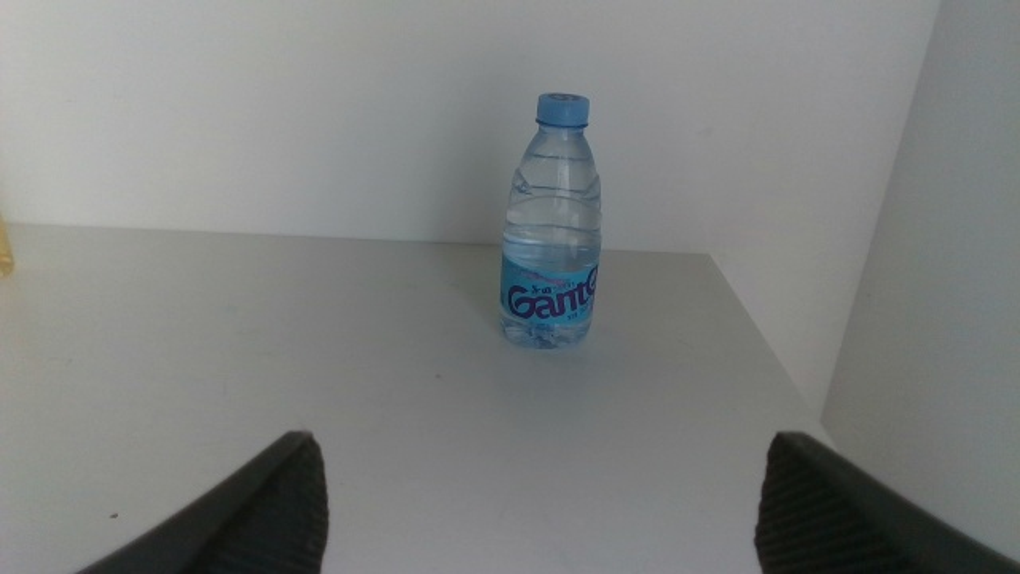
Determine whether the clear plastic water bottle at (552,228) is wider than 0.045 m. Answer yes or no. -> yes
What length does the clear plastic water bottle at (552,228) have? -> 0.169 m end to end.
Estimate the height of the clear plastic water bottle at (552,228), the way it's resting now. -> It's 0.164 m tall.
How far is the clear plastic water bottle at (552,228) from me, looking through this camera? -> It's about 0.473 m away.
